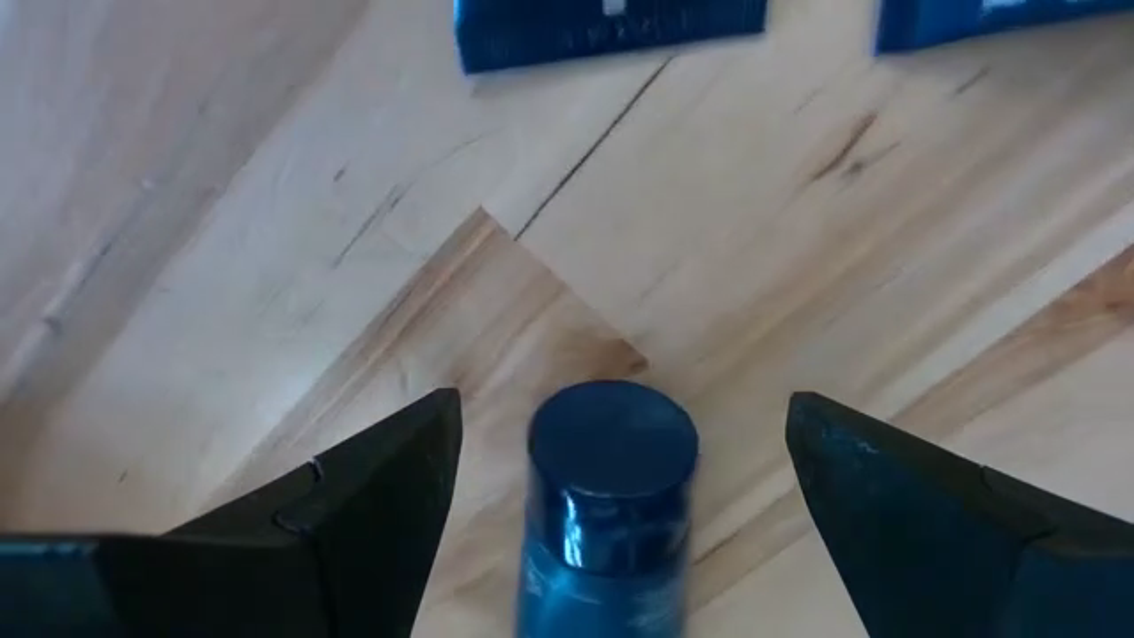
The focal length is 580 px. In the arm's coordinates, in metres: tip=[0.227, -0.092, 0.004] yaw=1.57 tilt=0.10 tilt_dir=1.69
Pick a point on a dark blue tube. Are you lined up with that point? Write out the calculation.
Dark blue tube: at (612, 435)
Going straight down, the gripper lands at: (623, 424)
Gap right in the picture ≈ -0.005 m
Gap up in the picture ≈ 0.008 m
Picture right, in the arm's axes = (cos(yaw), sin(yaw)) = (cos(1.57), sin(1.57)) = (0.001, 1.000)
Picture up, in the arm's axes = (-sin(yaw), cos(yaw)) = (-1.000, 0.001)
Move = gap right × picture right + gap up × picture up = -0.005 × (0.001, 1.000) + 0.008 × (-1.000, 0.001) = (-0.008, -0.005) m
Goal = tip + move = (0.227, -0.092) + (-0.008, -0.005) = (0.219, -0.097) m
Length of the move = √((-0.008)² + (-0.005)²) = 0.009 m
Lined up (within 0.02 m)? 0.009 < 0.02, so yes
